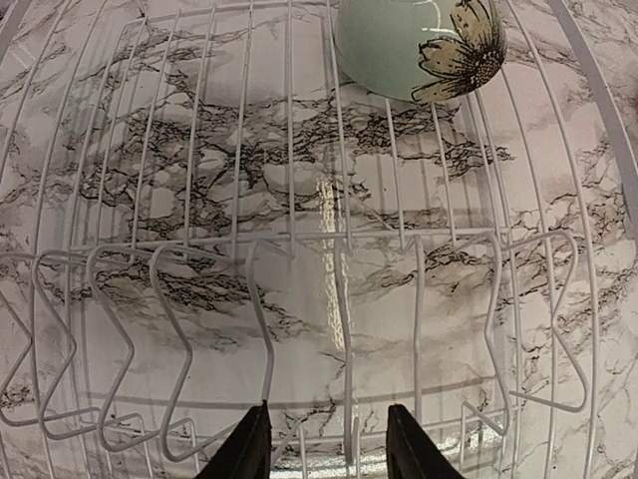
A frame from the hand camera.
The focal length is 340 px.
If the small pale green bowl at pixel (422, 52) were pushed to the right in the image, would it end up nearer the photo's centre?
A. no
B. yes
Answer: A.
From the middle of the image, which direction, right or left, should a sideways sweep go so that it reaches the border having never met the dish rack at pixel (90, 254)?
A. left
B. right
Answer: B.
